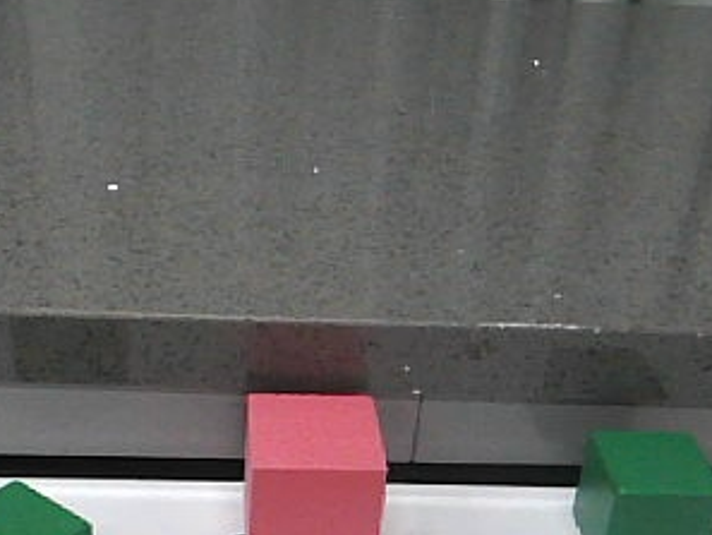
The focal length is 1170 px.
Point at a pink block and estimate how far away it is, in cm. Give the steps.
Location: (315, 445)
Opposite edges: (248, 483), (384, 483)
Size in the image = 384 - 248 = 136 px
Actual size ~ 5.9 cm
Depth = focal length * actual size / size in the image = 1170 * 5.9 / 136 = 50.8 cm
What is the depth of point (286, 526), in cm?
51.6
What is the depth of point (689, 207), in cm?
67.6
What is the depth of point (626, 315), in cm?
55.9
